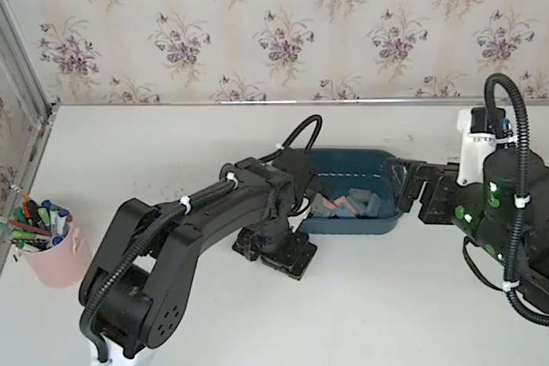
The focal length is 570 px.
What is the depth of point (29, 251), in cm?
86.7
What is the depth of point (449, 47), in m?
1.174
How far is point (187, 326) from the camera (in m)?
0.597
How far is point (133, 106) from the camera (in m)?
1.235
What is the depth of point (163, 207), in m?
0.596
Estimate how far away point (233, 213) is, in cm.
65.8
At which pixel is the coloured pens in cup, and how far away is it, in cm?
(35, 225), 90.2 cm
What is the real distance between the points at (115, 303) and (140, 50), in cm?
71.6
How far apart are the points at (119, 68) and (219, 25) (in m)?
0.237
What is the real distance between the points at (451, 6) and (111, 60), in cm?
68.9
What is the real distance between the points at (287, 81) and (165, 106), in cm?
27.0
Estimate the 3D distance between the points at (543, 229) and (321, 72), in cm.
73.1
